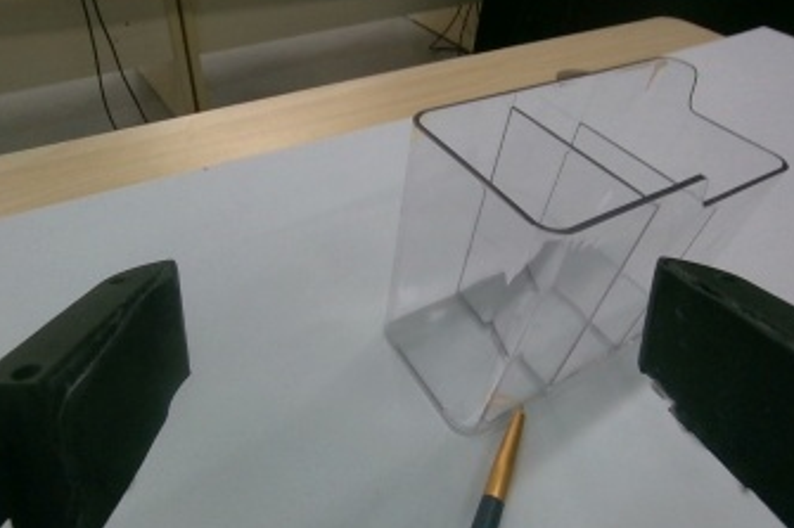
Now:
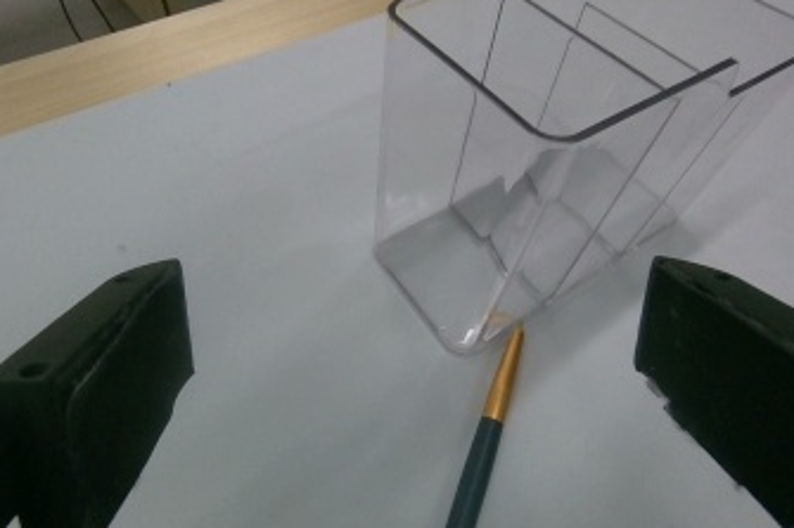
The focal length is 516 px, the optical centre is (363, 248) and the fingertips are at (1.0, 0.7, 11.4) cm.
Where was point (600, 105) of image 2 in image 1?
[592, 208]
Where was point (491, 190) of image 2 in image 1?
[495, 281]
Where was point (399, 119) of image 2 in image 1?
[416, 211]
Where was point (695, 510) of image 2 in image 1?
out of view
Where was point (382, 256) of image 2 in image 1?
[392, 335]
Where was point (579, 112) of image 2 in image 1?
[574, 212]
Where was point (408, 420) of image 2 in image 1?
[412, 494]
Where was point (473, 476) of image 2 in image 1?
out of view
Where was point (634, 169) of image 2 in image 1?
[622, 264]
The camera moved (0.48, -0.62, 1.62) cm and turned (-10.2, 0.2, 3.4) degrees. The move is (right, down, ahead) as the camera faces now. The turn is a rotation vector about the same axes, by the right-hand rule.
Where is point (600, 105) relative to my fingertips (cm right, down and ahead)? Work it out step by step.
Same point in image 1: (592, 208)
Lens distortion: small
With the camera's turn undone = (592, 208) rotated by (10.2, -0.2, -3.4) degrees = (592, 99)
Parallax in x = 592 - 600 = -8 px, too small to triangulate
Estimated depth ≈ 13.6 cm
Right of the camera = (x - centre x) * depth / focal length = (600 - 363) * 13.6 / 516 = 6.2 cm
Down from the camera = (y - centre y) * depth / focal length = (105 - 248) * 13.6 / 516 = -3.8 cm
Offset = (right, down, depth) - fingertips = (6.2, -3.8, 13.6) - (1.0, 0.7, 11.4) = (5.2, -4.5, 2.2) cm
Is that point where the fingertips would close? no
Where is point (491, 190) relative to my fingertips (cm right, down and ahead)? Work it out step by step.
Same point in image 1: (495, 281)
Lens distortion: small
With the camera's turn undone = (495, 281) rotated by (10.2, -0.2, -3.4) degrees = (493, 181)
Parallax in y = 181 - 190 = -9 px, too small to triangulate
Estimated depth ≈ 11.9 cm
Right of the camera = (x - centre x) * depth / focal length = (491 - 363) * 11.9 / 516 = 3.0 cm
Down from the camera = (y - centre y) * depth / focal length = (190 - 248) * 11.9 / 516 = -1.3 cm
Offset = (right, down, depth) - fingertips = (3.0, -1.3, 11.9) - (1.0, 0.7, 11.4) = (2.0, -2.0, 0.5) cm
Is that point where the fingertips would close? no
